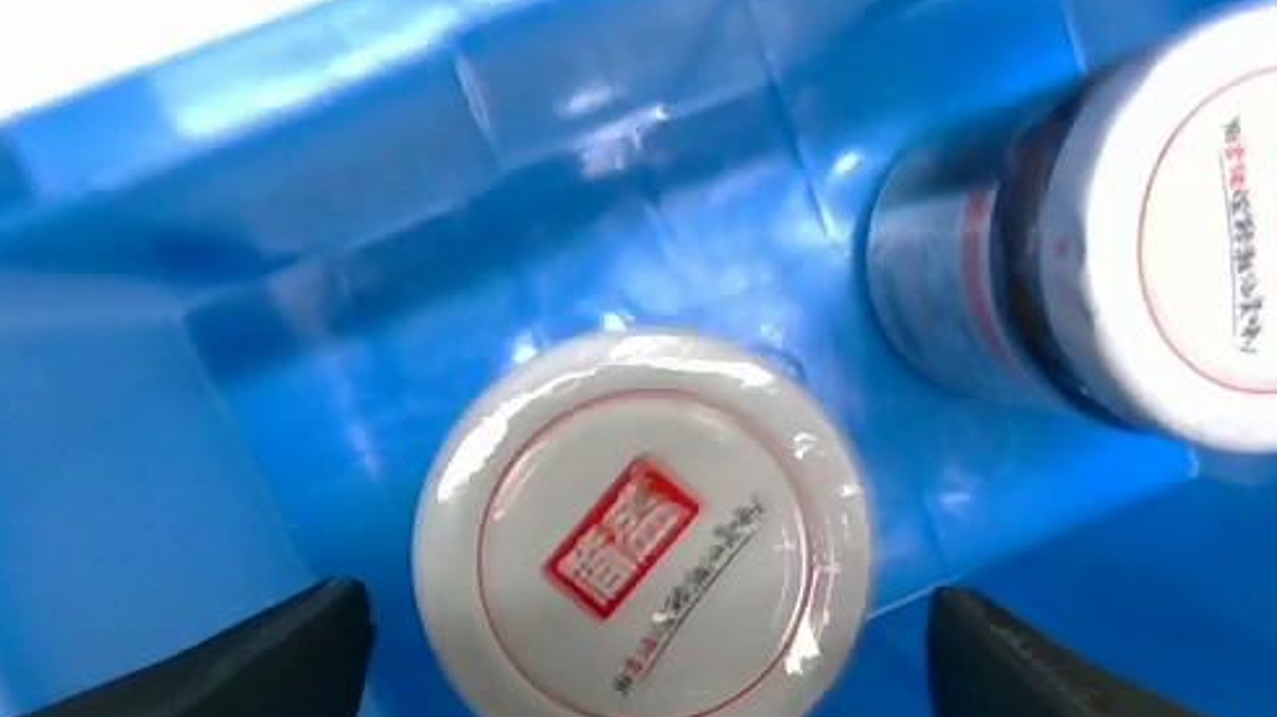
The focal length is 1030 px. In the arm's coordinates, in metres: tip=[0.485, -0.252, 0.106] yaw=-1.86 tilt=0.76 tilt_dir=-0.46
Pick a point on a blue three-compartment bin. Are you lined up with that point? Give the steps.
Blue three-compartment bin: at (92, 366)
Where the gripper would land if it went straight down: (642, 607)
Gap right in the image ≈ -0.087 m
Gap up in the image ≈ 0.035 m
Image right, in the arm's axes = (cos(yaw), sin(yaw)) = (cos(-1.86), sin(-1.86)) = (-0.285, -0.958)
Image up, in the arm's axes = (-sin(yaw), cos(yaw)) = (0.958, -0.285)
Move = gap right × image right + gap up × image up = -0.087 × (-0.285, -0.958) + 0.035 × (0.958, -0.285) = (0.058, 0.073) m
New position = tip + move = (0.485, -0.252) + (0.058, 0.073) = (0.543, -0.179) m
Length of the move = √(0.058² + 0.073²) = 0.093 m
Lined up (within 0.02 m)? 0.093 ≥ 0.02, so no
